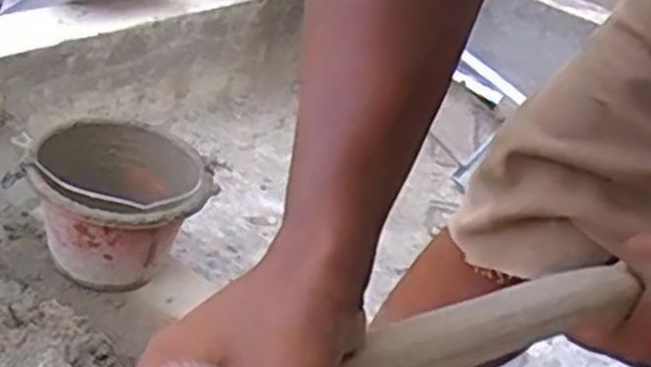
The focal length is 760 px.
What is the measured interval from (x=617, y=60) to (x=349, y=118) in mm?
269

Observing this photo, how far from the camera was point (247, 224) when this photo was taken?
140.9 cm

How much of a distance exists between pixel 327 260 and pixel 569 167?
0.293 meters

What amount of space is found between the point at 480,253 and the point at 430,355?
10.22 inches

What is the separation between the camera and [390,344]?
376 mm

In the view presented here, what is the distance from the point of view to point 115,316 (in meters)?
0.971

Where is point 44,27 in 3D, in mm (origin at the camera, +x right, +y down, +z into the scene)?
(-520, -292, 1354)

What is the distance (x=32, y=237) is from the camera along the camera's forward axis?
1.052m

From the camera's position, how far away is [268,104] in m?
1.865

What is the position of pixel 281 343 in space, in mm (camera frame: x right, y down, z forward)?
(-18, 64, 303)

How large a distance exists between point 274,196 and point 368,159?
1177 millimetres

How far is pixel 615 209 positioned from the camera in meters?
0.555

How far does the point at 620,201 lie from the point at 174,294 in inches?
24.96

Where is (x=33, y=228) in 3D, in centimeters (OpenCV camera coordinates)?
(-43.5, 6.5, 106.9)

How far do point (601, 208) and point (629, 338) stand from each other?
0.351ft

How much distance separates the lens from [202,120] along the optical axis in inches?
68.09

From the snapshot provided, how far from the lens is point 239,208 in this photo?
1463 mm

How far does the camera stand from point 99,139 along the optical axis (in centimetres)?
105.8
